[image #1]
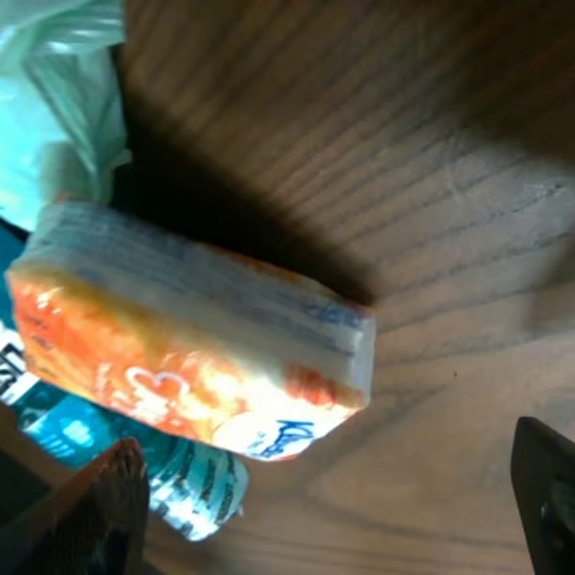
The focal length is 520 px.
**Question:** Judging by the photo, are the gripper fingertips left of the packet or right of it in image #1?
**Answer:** right

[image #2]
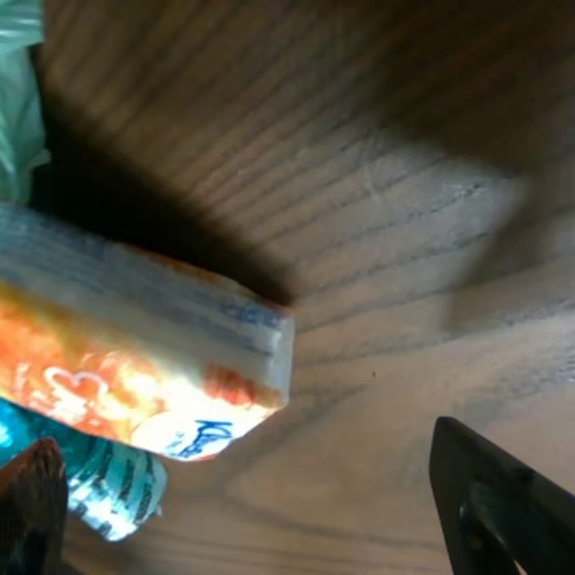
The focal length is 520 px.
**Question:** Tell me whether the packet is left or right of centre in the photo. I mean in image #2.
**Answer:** left

